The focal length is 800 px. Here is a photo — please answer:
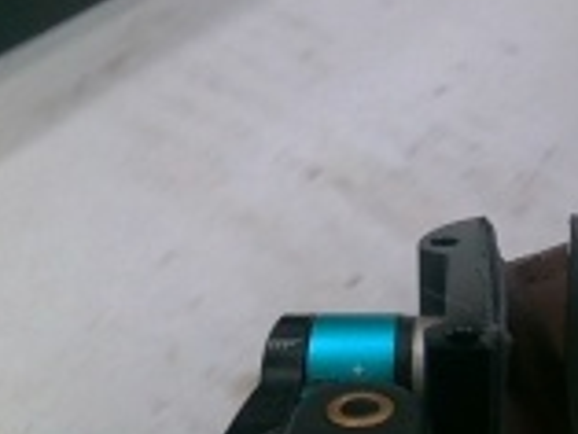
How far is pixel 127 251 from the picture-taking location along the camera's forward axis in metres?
0.168

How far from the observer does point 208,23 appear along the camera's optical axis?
0.714 feet

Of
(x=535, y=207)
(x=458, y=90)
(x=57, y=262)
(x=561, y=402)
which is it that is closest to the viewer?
(x=561, y=402)

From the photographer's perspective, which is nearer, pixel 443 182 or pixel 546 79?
pixel 443 182

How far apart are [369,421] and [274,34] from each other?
16.3cm

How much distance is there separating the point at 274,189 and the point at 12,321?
5.9cm

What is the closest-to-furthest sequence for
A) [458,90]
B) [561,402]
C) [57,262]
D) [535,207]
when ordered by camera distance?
[561,402]
[57,262]
[535,207]
[458,90]

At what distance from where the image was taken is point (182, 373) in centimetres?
15.1

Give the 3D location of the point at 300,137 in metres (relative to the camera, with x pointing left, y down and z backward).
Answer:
(-0.003, -0.018, -0.194)

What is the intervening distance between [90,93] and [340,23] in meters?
0.069

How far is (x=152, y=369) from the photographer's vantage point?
0.151m

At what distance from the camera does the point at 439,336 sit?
3.15 inches

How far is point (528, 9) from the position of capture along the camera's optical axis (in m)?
0.241

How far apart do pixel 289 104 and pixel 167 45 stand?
3.4cm

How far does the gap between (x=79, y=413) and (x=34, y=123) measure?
0.236 feet

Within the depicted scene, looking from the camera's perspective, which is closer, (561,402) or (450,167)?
(561,402)

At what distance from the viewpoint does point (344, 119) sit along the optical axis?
0.200 meters

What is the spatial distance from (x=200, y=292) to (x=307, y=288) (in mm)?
21

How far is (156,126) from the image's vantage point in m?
0.192

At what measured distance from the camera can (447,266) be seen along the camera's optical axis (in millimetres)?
96

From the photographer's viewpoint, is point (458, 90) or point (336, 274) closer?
point (336, 274)

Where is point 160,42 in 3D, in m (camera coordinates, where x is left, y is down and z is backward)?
(0.030, -0.043, -0.211)

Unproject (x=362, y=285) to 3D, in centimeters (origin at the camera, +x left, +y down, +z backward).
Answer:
(-1.6, 1.4, -16.7)
